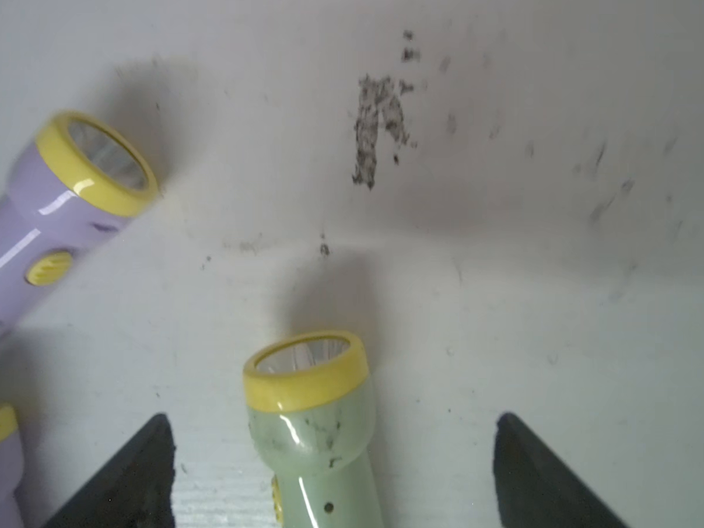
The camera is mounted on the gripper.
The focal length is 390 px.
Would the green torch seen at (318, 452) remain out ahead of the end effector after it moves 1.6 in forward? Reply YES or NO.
NO
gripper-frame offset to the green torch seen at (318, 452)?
left 0.2 in / down 1.5 in / forward 0.8 in
